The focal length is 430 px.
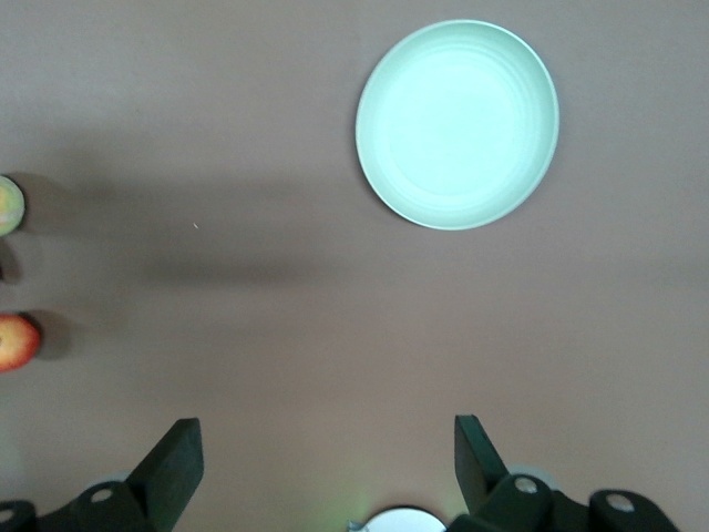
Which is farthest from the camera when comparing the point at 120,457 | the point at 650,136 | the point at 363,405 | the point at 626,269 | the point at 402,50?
the point at 120,457

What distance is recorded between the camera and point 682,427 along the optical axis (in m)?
0.62

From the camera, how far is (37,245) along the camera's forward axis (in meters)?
0.56

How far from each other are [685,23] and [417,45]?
0.29m

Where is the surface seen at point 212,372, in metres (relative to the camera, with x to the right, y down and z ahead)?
(-0.207, 0.150, 0.609)

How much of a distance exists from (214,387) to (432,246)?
1.209 feet

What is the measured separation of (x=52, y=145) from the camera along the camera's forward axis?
51.7cm

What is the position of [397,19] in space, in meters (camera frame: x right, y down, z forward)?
(0.044, -0.272, 0.466)

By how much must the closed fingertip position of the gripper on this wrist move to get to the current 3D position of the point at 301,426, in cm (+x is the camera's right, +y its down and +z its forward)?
(-7.1, 17.5, 46.9)

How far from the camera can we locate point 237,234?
0.55m

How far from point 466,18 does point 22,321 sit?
2.168 feet

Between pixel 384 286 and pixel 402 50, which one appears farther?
pixel 384 286

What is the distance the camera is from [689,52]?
46.8 centimetres

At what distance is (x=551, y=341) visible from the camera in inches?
22.85

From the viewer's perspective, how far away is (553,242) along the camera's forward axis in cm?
53.8

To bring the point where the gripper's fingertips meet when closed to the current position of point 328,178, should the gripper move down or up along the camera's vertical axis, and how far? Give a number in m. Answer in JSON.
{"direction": "up", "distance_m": 0.168}

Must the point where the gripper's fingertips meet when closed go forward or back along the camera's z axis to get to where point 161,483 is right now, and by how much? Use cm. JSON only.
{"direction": "back", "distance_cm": 4.6}

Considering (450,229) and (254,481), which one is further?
(254,481)

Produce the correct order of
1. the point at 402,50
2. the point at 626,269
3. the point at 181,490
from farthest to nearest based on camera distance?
the point at 626,269 → the point at 402,50 → the point at 181,490

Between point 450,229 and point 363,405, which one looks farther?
point 363,405

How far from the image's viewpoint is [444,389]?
0.61 metres

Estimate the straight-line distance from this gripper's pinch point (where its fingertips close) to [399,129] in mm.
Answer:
405

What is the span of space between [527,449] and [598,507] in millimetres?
616

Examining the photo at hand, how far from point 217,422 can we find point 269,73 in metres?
0.49

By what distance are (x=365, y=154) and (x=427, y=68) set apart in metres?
0.12

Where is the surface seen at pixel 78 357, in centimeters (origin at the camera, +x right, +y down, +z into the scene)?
(-39.9, 12.8, 60.7)

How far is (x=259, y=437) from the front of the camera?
641mm
